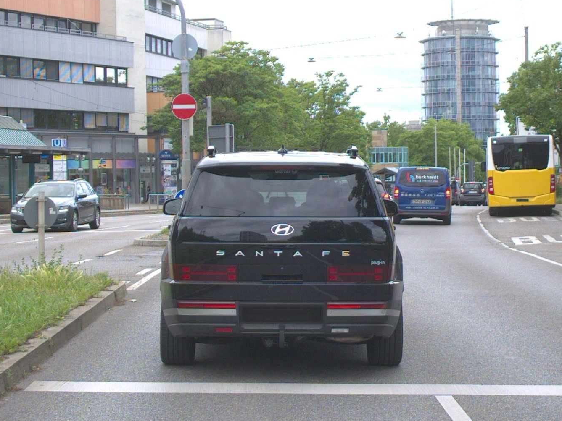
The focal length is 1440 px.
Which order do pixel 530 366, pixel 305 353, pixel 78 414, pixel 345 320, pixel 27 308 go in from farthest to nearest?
pixel 27 308 → pixel 530 366 → pixel 305 353 → pixel 345 320 → pixel 78 414

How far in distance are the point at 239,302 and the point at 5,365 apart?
176 cm

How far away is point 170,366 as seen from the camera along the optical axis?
10713 mm

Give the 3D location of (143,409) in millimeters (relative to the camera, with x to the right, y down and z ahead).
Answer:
(-907, 1298, 9484)

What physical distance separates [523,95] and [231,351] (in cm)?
6252

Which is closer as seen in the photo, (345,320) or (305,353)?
(345,320)

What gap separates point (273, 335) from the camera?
32.7 ft

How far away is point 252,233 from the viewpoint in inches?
392

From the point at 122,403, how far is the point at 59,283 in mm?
5786

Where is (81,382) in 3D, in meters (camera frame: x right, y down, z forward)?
(-1.48, 1.27, 10.69)

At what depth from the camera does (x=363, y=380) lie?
10.5 meters

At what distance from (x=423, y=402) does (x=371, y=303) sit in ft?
2.47

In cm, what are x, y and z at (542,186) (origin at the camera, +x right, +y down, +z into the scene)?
(983, -88, 5411)

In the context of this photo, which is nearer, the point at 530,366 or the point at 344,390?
the point at 344,390

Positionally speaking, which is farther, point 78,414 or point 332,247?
point 332,247

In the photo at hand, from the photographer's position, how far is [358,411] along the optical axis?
9449 mm

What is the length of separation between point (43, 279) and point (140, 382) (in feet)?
16.3

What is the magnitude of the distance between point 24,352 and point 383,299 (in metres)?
2.89

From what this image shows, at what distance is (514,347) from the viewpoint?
1311 centimetres

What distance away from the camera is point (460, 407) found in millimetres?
9535

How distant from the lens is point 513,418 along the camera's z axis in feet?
29.9

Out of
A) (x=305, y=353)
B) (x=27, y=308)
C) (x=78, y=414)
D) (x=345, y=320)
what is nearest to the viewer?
(x=78, y=414)

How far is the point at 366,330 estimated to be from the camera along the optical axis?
9998mm
